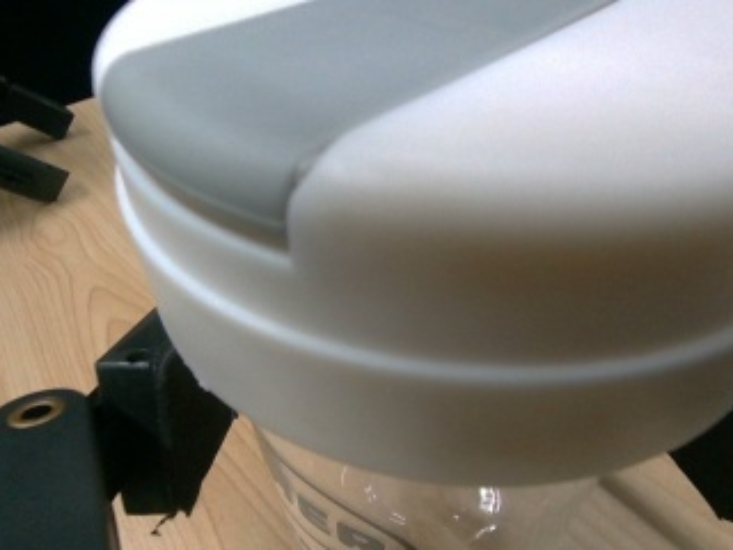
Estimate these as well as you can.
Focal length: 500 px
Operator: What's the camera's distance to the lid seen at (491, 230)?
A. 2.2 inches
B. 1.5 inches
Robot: B
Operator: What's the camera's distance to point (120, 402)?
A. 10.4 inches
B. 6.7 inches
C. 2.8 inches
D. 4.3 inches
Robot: C
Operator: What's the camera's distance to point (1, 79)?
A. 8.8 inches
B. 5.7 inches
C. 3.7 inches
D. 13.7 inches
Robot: D
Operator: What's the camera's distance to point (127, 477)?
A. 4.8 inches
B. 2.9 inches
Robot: B
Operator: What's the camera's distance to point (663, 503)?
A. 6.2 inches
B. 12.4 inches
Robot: A
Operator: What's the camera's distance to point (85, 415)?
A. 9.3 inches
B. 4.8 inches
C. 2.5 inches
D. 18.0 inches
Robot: C
